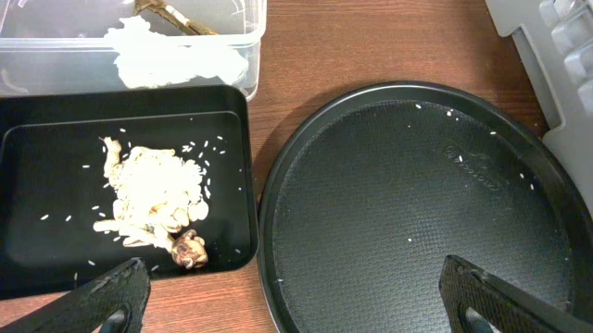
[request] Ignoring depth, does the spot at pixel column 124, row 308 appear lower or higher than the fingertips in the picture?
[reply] lower
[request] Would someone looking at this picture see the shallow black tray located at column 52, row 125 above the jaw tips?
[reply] yes
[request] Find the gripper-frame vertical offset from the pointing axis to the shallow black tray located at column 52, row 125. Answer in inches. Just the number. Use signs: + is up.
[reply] -1.1
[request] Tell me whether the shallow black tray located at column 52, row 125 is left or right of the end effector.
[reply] left
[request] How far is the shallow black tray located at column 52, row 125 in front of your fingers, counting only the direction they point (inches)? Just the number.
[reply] 9.3
